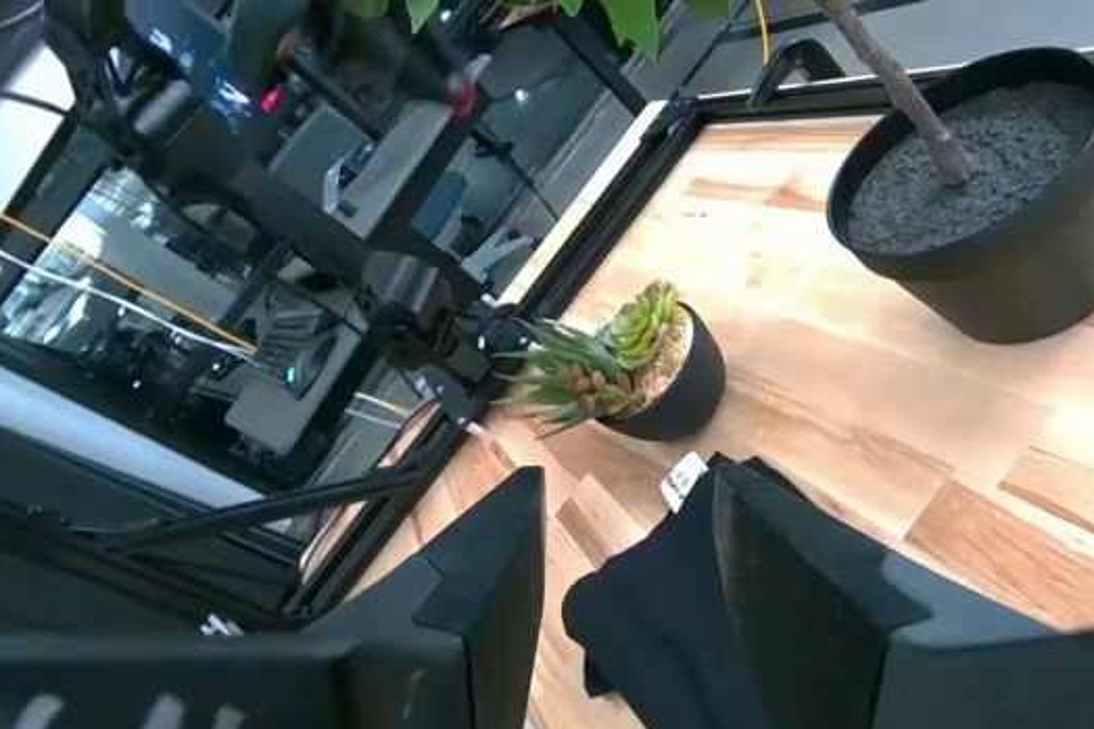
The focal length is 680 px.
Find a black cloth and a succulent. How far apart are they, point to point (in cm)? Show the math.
Black cloth: pixel (641, 608), depth ≈ 39.6 cm
Succulent: pixel (583, 389), depth ≈ 44.7 cm
Gap in the image plane ≈ 13.2 cm
Depth gap = 44.7 − 39.6 = 5.1 cm
Straight-line distance = √(gap in the image plane² + depth gap²) = √(13.2² + 5.1²) = 14.2 cm
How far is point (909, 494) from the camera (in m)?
0.340
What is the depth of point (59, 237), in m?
3.049
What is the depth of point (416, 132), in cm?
133.3
